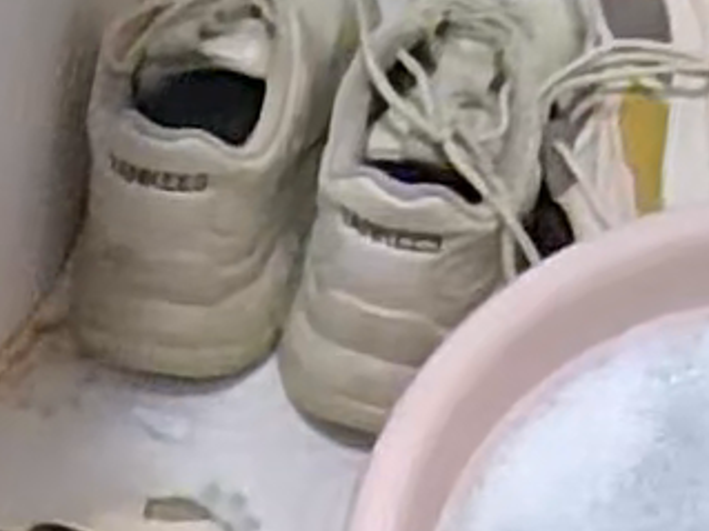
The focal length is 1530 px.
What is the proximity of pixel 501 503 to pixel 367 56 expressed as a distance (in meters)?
0.217

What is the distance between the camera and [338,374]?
65.5 centimetres

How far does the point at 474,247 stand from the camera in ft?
2.070

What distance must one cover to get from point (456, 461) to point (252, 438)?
0.169m

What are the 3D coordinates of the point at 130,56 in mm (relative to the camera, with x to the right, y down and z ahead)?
(-100, -93, 682)

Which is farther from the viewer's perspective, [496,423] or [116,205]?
[116,205]

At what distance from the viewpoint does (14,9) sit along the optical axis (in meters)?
0.682

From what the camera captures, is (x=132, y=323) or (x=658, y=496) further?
(x=132, y=323)

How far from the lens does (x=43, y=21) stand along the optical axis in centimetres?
69.5

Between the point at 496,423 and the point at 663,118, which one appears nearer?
the point at 496,423

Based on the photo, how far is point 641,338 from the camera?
22.84 inches

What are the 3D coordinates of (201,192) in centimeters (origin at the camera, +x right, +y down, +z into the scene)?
(-6.5, -3.1, 64.5)

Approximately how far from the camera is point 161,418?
698mm

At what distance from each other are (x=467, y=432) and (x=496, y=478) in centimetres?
2.0

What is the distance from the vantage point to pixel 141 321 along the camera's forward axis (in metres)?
0.674

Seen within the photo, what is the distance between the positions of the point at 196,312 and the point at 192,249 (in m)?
0.032

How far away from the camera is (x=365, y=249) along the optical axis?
62.9cm

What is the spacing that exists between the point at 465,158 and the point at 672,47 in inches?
4.69

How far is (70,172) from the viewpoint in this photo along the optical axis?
73.5cm

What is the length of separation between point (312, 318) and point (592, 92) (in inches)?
6.55

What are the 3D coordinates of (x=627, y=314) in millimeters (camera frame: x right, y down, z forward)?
(103, 18, 576)
